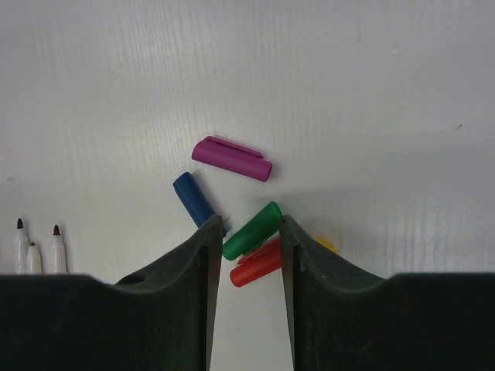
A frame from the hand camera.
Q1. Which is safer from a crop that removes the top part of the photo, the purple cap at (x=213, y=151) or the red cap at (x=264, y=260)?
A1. the red cap

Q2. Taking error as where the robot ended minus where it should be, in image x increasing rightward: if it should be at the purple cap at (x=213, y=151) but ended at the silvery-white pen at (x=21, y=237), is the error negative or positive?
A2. negative

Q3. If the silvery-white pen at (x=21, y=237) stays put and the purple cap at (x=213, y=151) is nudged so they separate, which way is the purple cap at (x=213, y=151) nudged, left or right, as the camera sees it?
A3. right

